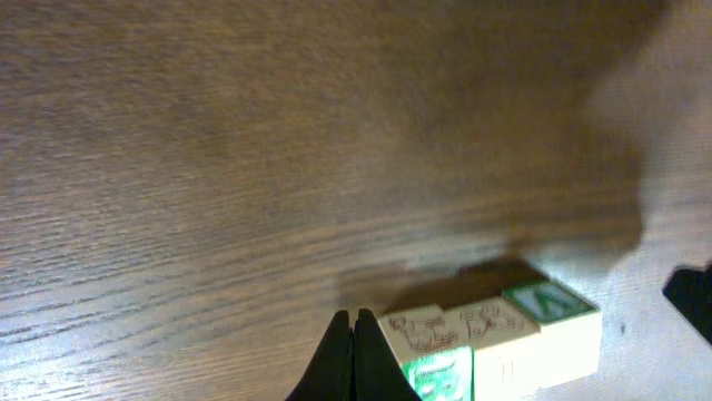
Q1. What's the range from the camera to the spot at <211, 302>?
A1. 14.3cm

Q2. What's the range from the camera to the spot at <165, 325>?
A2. 14.1cm

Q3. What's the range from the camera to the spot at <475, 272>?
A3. 16.9cm

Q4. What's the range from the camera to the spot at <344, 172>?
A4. 14.1cm

